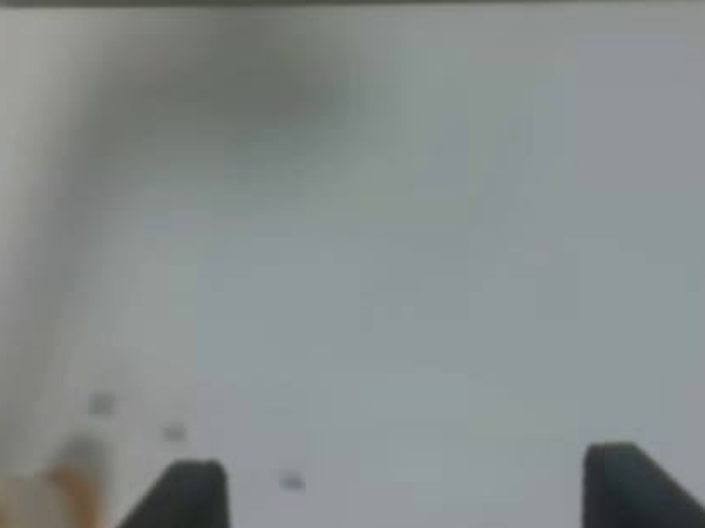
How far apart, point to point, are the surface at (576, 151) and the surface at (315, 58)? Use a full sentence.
A straight line from the surface at (576, 151) to the surface at (315, 58) would be 15.5 cm long.
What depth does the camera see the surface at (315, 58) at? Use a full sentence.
The surface at (315, 58) has a depth from the camera of 47.5 cm.
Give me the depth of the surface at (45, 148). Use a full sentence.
Looking through the camera, the surface at (45, 148) is about 61.1 cm away.
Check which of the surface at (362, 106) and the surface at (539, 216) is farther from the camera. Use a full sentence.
Of the two, the surface at (362, 106) and the surface at (539, 216), the farther is the surface at (362, 106).
